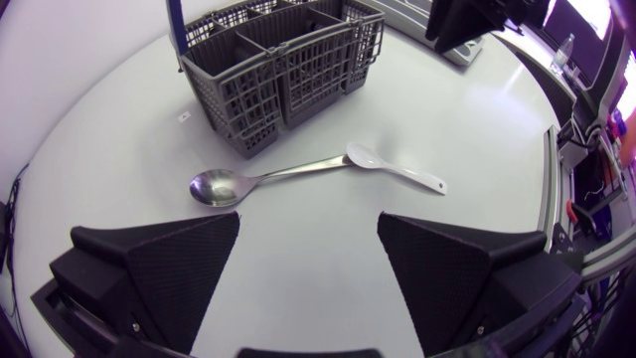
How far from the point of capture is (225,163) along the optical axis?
9.61 inches

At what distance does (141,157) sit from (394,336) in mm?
363

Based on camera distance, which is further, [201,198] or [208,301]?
[201,198]

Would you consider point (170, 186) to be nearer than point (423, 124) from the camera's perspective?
Yes

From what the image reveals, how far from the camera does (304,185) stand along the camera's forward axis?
9.13 inches

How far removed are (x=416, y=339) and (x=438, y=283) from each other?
175 millimetres

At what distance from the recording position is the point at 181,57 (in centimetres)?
16.3

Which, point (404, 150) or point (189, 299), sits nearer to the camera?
point (189, 299)

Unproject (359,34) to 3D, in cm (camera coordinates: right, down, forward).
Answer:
(5.5, -13.9, 21.3)

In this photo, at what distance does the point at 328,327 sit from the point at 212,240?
0.494 feet

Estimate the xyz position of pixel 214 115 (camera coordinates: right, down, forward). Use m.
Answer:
(-0.100, -0.049, 0.221)

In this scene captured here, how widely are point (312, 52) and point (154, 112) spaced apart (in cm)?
26.7

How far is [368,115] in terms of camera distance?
28.4 centimetres

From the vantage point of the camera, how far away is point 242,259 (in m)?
0.19

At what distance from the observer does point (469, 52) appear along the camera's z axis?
14.42 inches

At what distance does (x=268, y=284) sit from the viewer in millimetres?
180

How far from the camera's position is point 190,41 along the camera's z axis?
0.22 m
